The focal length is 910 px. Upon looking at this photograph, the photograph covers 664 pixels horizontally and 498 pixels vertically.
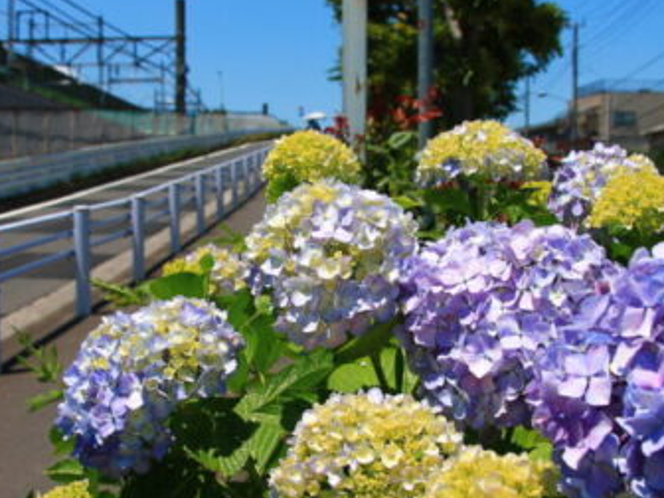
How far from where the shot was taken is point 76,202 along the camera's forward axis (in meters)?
23.7

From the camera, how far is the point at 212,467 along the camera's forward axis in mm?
1514

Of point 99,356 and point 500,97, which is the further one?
point 500,97

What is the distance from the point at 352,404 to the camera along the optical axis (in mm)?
1305

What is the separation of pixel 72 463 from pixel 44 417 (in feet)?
12.9

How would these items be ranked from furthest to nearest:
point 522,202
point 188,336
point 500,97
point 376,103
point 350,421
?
1. point 500,97
2. point 376,103
3. point 522,202
4. point 188,336
5. point 350,421

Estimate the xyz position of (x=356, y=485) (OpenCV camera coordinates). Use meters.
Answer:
(0.03, 0.32, 1.23)

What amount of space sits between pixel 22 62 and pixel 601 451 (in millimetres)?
48947

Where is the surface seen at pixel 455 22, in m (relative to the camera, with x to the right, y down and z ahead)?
(3.71, -6.82, 27.91)

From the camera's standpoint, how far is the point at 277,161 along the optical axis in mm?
2682

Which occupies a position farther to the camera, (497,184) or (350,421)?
(497,184)

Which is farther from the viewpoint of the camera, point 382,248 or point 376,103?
point 376,103

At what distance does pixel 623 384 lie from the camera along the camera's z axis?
1.03 meters

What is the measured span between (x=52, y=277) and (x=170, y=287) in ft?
33.7

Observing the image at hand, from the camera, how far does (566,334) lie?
1.10m

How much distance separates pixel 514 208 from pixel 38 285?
964 cm

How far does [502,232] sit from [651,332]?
1.46 feet

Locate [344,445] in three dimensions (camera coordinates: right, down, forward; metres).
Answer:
(0.02, 0.27, 1.26)

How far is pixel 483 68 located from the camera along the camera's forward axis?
91.5 feet

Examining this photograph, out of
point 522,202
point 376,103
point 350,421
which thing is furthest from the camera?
point 376,103

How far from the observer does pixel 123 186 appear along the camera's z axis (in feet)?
97.0

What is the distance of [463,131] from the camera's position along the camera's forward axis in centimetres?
245

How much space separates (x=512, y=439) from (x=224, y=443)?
1.60 ft
